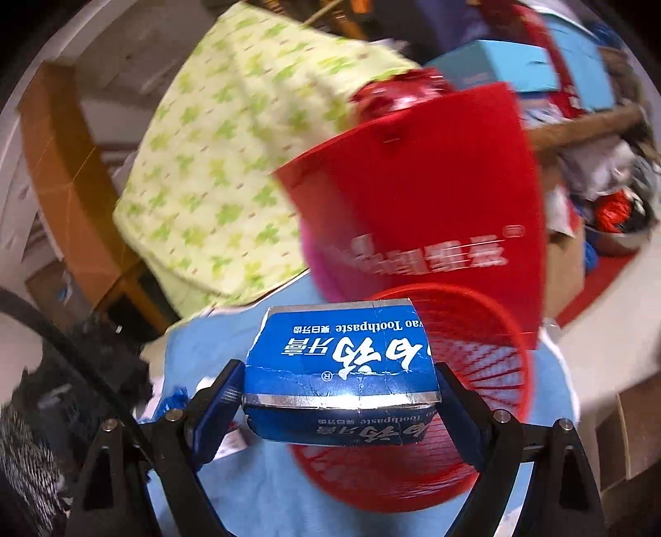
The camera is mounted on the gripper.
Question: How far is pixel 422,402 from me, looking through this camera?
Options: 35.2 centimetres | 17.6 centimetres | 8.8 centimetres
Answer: 8.8 centimetres

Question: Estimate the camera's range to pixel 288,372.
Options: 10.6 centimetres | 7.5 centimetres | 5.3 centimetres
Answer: 10.6 centimetres

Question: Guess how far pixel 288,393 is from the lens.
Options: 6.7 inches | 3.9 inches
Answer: 3.9 inches

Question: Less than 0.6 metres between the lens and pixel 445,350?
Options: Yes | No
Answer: Yes

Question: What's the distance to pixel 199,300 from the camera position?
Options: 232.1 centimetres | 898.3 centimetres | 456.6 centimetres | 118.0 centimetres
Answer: 118.0 centimetres

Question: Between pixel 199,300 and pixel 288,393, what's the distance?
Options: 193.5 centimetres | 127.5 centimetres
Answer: 127.5 centimetres

